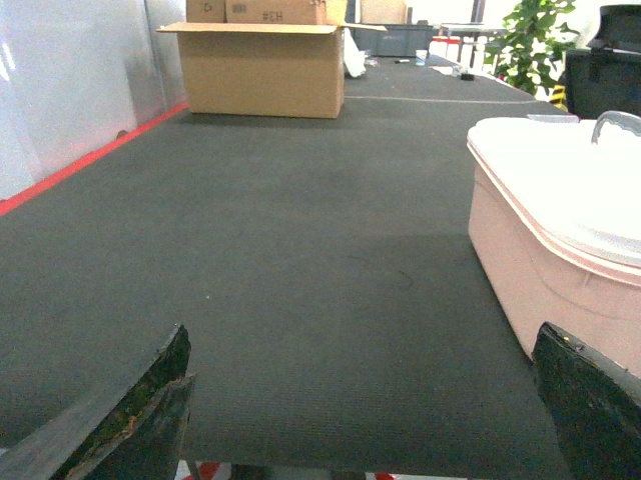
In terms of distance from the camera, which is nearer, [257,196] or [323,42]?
[257,196]

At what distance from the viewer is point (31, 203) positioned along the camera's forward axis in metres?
0.680

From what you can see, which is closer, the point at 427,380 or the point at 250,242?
the point at 427,380

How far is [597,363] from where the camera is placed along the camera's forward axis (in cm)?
8.1

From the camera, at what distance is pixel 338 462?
1.080ft

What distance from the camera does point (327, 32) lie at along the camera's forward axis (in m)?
0.976

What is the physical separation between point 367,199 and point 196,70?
0.762 meters

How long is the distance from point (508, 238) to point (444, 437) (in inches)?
7.90

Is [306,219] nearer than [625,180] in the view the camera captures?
No

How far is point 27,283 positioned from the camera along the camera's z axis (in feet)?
1.594

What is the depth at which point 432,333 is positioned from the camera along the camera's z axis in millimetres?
417

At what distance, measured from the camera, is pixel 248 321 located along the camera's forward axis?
43.2 cm

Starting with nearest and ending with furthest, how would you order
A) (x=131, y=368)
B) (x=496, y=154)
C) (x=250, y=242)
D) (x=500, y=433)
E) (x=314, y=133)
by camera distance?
(x=131, y=368) < (x=500, y=433) < (x=496, y=154) < (x=250, y=242) < (x=314, y=133)

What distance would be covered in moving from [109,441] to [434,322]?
396 millimetres

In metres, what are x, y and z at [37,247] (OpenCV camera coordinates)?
(-0.404, -0.003, 0.557)

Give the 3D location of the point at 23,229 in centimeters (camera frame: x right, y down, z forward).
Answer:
(-45.9, -3.0, 60.3)

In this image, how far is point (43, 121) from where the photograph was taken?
0.785 m

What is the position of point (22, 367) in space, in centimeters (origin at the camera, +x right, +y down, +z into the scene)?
(-28.8, 11.1, 37.8)

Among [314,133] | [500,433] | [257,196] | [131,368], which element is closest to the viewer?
[131,368]

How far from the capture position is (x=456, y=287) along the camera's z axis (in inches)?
19.01

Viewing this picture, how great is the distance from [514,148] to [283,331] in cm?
30.6

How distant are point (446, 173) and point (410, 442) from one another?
24.10 inches

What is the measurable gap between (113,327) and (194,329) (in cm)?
8.6
